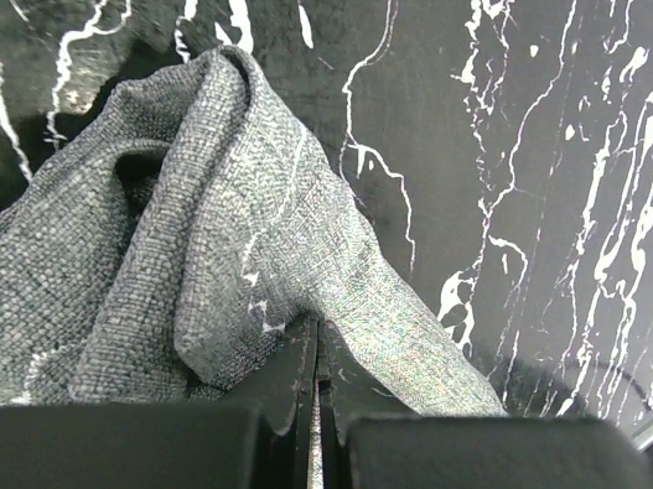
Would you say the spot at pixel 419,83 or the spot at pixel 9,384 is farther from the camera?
the spot at pixel 419,83
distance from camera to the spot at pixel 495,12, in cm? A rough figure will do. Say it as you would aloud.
seventeen centimetres
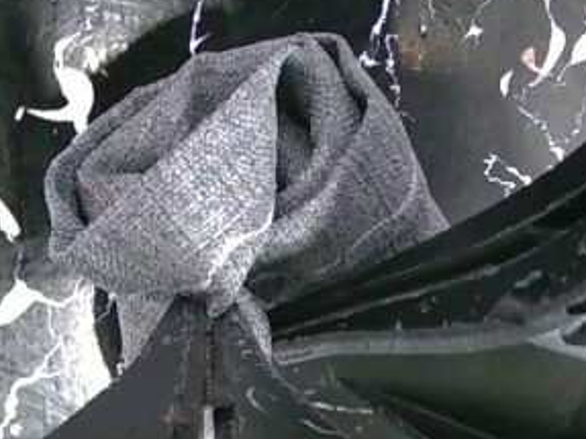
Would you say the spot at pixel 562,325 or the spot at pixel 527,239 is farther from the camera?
the spot at pixel 527,239
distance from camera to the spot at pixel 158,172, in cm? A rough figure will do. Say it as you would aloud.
thirteen centimetres
